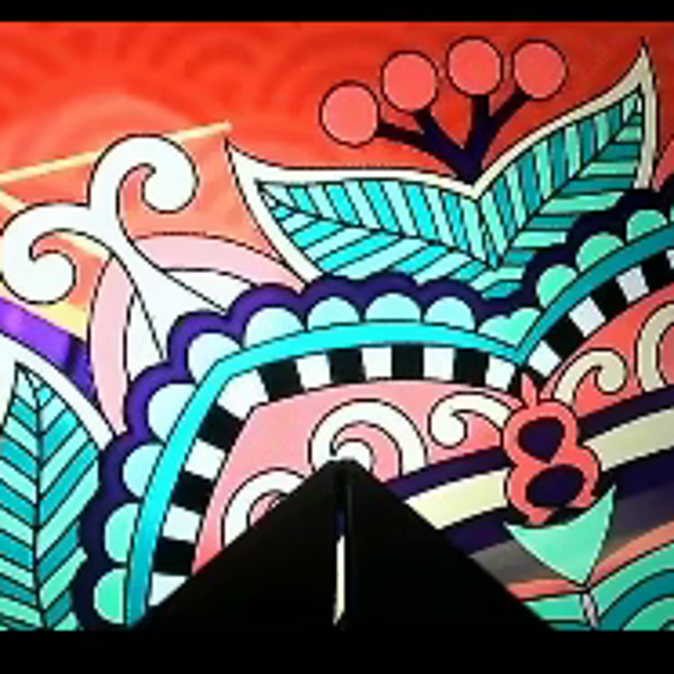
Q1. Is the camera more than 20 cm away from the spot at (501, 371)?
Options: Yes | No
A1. Yes

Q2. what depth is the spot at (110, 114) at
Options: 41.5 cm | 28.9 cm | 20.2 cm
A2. 41.5 cm

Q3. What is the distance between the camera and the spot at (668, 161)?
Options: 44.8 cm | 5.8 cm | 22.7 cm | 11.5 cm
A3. 44.8 cm

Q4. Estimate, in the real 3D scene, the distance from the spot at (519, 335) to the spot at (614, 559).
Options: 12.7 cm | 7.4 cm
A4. 12.7 cm

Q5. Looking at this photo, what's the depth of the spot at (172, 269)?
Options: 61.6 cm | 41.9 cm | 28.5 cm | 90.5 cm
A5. 41.9 cm

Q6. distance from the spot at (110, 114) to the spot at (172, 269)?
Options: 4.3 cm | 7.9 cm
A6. 7.9 cm

